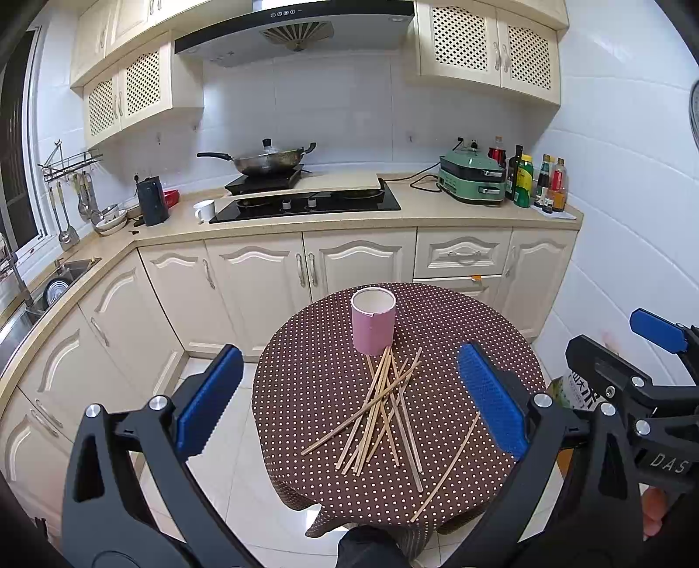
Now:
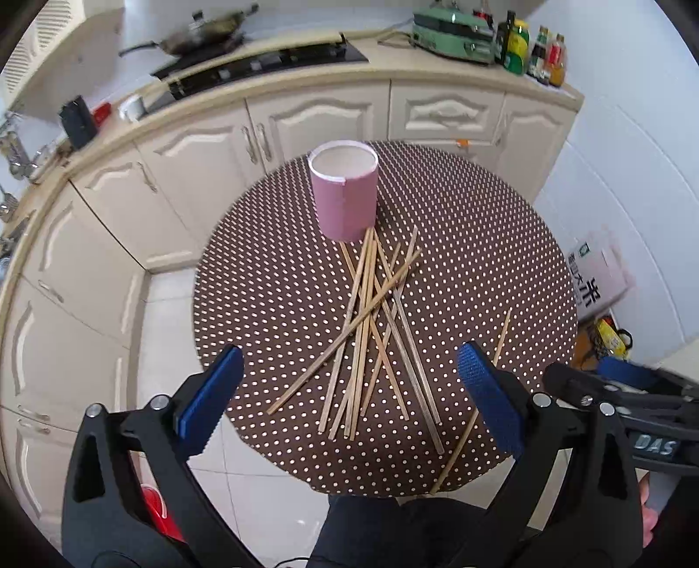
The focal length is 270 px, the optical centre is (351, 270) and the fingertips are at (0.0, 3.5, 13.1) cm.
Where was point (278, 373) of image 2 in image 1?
[312, 431]
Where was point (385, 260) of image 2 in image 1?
[396, 369]
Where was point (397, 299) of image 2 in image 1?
[401, 393]
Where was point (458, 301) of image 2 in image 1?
[444, 397]
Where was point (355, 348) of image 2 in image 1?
[368, 421]
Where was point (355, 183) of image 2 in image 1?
[380, 316]
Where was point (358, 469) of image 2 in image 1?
[359, 496]
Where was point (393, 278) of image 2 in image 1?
[399, 380]
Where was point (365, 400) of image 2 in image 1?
[370, 452]
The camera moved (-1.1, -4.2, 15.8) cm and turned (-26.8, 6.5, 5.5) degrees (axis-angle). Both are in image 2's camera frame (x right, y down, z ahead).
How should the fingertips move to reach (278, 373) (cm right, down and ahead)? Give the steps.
In image 1: (312, 431)
Lens distortion: too large to triangulate
Depth by eye ≈ 26.1 cm
Right of the camera ≈ -7.6 cm
Down from the camera ≈ 10.9 cm
Offset = (right, down, depth) - fingertips = (-7.6, 10.9, 26.1) - (0.0, 3.5, 13.1) = (-7.6, 7.4, 13.0) cm
Would the fingertips close on that exact spot? no
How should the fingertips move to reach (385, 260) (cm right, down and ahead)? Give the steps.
In image 1: (396, 369)
Lens distortion: too large to triangulate
Depth by eye ≈ 31.7 cm
Right of the camera = (x - centre x) × depth / focal length = (385 - 351) × 31.7 / 270 = 4.0 cm
Down from the camera = (y - centre y) × depth / focal length = (260 - 270) × 31.7 / 270 = -1.2 cm
Offset = (right, down, depth) - fingertips = (4.0, -1.2, 31.7) - (0.0, 3.5, 13.1) = (4.0, -4.7, 18.6) cm
Would the fingertips close on that exact spot? no
